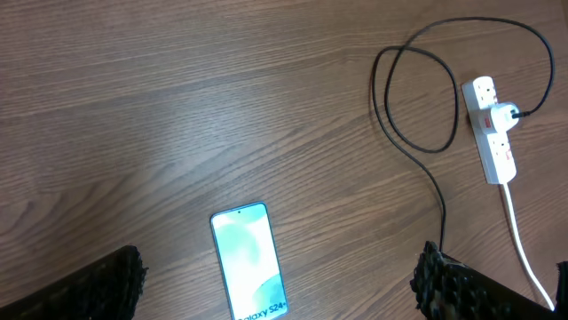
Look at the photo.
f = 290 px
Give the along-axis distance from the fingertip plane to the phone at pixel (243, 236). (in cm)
About 22.4 centimetres

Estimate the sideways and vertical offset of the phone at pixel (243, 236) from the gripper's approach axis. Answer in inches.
Left 2.1 inches, down 7.2 inches

